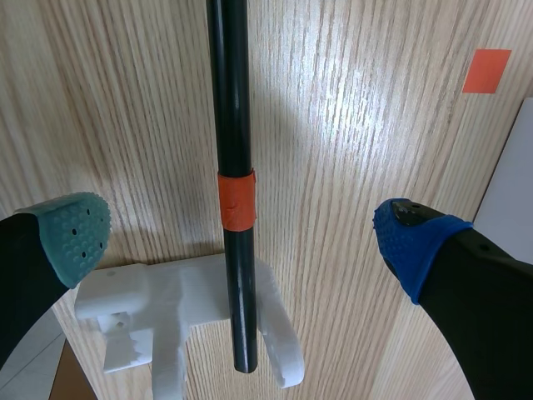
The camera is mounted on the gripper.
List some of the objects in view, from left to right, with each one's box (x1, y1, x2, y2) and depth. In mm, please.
- white plastic bracket: [75, 254, 305, 400], 131 mm
- black rod: [207, 0, 257, 373], 81 mm
- orange square sticker: [462, 49, 511, 93], 145 mm
- white board: [474, 98, 533, 263], 176 mm

